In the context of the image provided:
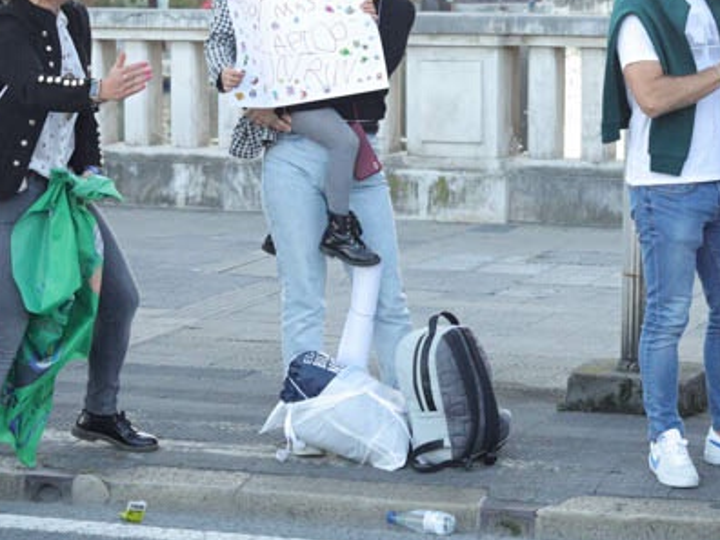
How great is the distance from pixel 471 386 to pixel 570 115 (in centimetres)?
776

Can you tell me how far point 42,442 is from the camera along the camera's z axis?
7605 mm

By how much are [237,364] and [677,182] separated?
2.73m

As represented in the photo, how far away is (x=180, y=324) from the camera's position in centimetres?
1002

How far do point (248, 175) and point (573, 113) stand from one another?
2202 mm

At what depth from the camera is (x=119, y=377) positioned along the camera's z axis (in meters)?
7.69

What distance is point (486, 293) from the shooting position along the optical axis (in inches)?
431

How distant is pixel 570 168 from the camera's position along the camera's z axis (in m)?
13.6

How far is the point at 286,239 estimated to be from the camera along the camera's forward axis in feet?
25.5

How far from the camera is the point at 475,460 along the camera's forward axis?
717cm

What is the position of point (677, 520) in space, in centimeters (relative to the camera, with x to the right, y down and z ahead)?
(94, 74, 644)

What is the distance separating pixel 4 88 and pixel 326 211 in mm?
1499

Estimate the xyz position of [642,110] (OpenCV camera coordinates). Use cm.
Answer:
(89, -50, 683)

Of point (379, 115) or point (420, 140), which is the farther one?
point (420, 140)

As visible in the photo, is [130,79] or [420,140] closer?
[130,79]

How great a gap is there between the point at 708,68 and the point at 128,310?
2047 mm

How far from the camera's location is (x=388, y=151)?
564 inches

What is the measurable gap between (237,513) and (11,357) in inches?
33.5

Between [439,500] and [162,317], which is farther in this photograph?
[162,317]

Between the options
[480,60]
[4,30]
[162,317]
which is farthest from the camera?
[480,60]

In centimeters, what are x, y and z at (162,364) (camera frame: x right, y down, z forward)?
(-81, 39, 902)

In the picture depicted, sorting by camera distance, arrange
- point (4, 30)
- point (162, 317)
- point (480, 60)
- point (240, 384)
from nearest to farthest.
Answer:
point (4, 30) → point (240, 384) → point (162, 317) → point (480, 60)

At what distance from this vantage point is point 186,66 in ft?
47.4
